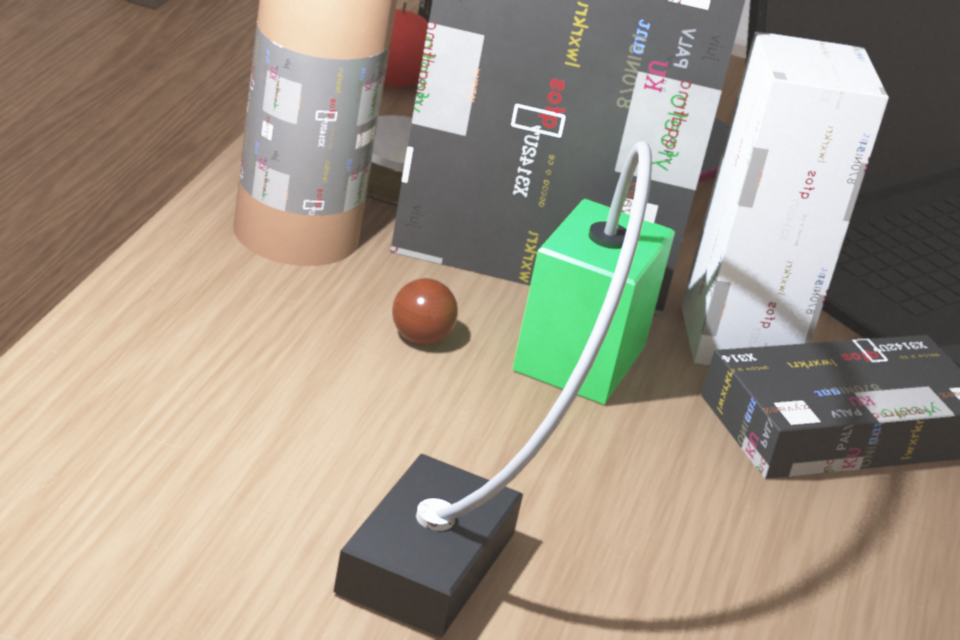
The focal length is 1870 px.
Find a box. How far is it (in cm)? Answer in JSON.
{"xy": [838, 404], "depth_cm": 116.7}
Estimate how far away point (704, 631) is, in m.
1.019
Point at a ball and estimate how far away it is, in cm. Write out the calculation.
Pixel: (425, 311)
Edge pixels: (425, 278), (425, 344)
Apparent size = 344 - 278 = 66 px
True size: about 4.2 cm
Distance = focal length * true size / apparent size = 1870 * 4.2 / 66 = 119.0 cm
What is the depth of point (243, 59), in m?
3.382
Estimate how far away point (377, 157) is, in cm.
134.9
